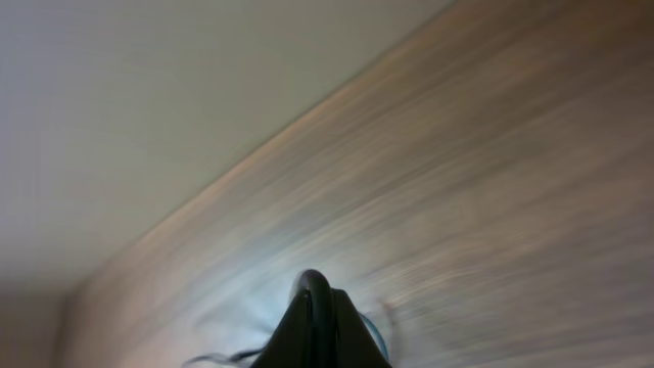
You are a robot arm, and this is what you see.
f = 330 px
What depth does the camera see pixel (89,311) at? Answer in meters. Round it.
In this image, the depth of pixel (89,311) is roughly 0.85 m.
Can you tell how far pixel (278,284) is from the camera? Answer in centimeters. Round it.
Measured from the camera, pixel (278,284) is 54 cm away.
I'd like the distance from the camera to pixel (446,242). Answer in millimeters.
Along the camera's viewing axis, pixel (446,242) is 420 mm out.
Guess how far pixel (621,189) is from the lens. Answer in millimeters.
The z-distance from the camera to pixel (621,189) is 340 mm.
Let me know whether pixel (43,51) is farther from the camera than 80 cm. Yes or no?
No
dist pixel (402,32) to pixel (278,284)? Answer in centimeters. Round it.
In the real scene, pixel (402,32) and pixel (278,284) are separated by 47 cm, point to point.
